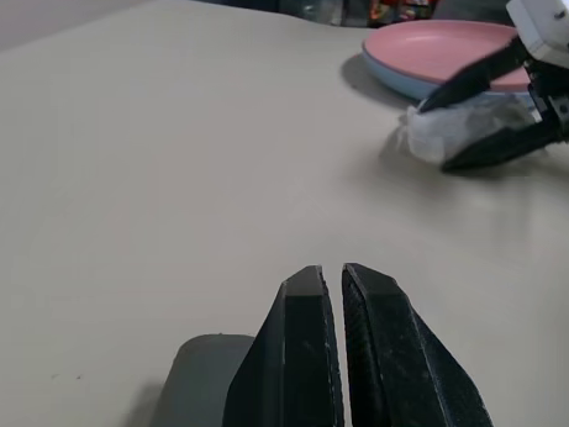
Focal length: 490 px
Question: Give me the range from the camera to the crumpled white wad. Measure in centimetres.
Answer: 33.0cm.

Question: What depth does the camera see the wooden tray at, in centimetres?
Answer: Not in frame.

